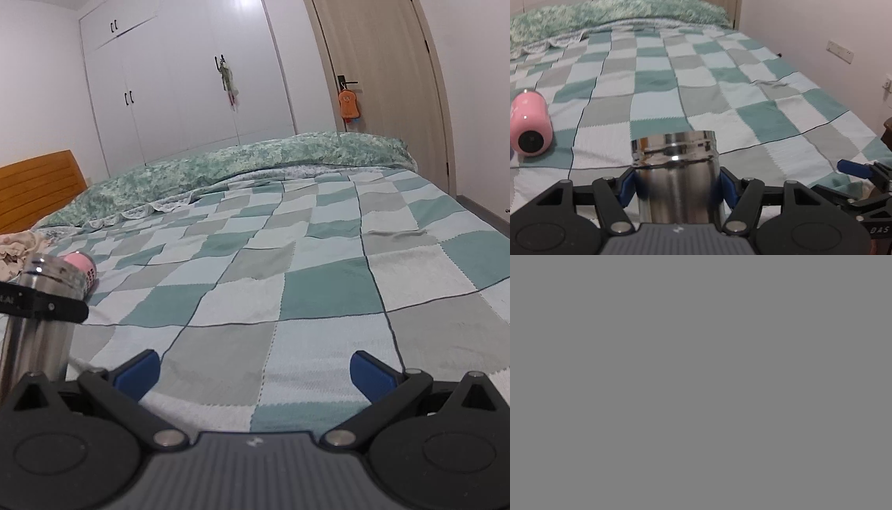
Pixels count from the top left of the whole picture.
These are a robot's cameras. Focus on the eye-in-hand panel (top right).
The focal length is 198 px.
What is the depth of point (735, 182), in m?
0.11
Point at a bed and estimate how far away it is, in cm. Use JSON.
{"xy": [707, 93], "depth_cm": 42.5}
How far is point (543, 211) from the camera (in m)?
0.06
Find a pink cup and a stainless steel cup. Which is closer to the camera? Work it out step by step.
Pink cup: at (530, 130), depth ≈ 23.7 cm
Stainless steel cup: at (675, 172), depth ≈ 10.8 cm
Compare the depths: 10.8 < 23.7
Closer to the camera: stainless steel cup
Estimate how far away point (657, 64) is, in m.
0.55
